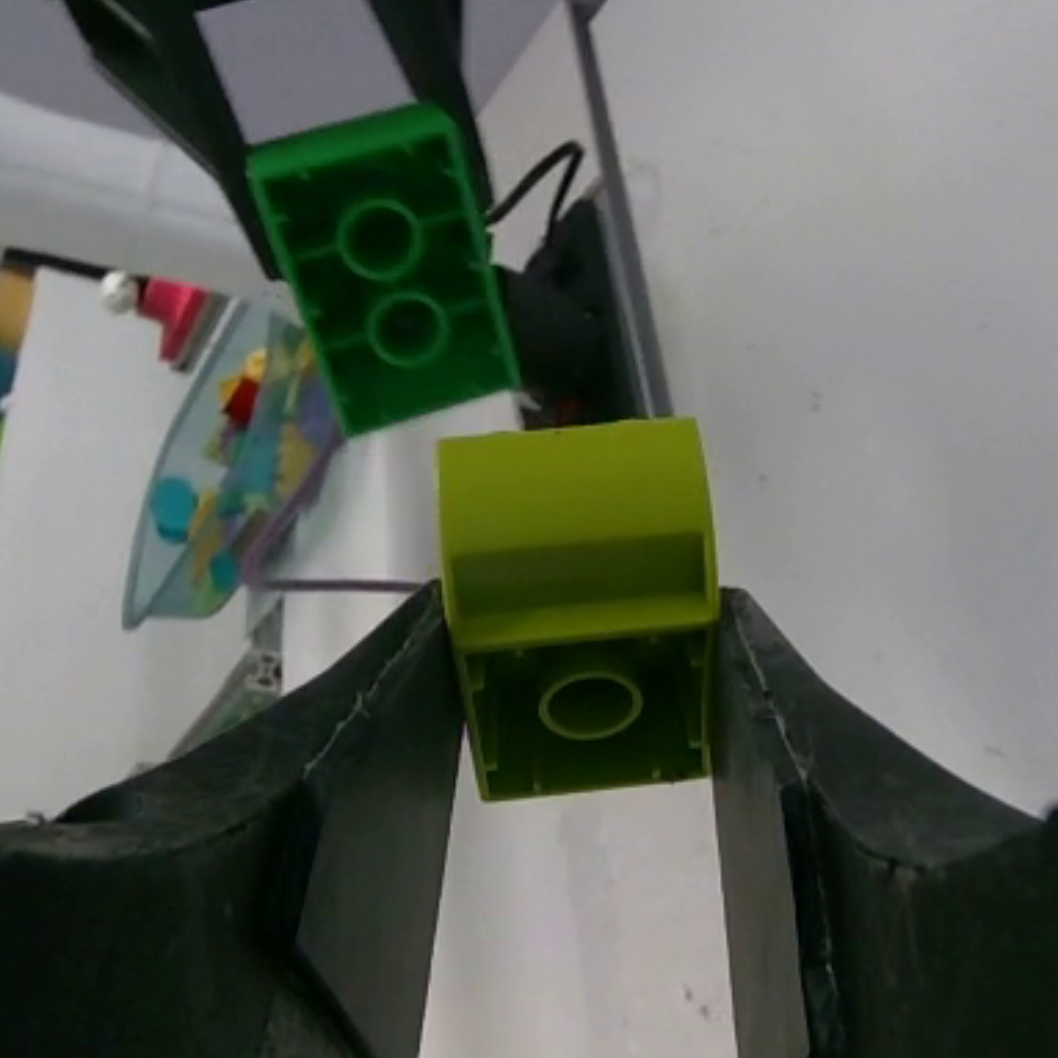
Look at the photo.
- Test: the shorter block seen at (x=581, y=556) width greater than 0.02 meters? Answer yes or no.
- Yes.
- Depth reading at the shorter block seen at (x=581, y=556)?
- 0.128 meters.
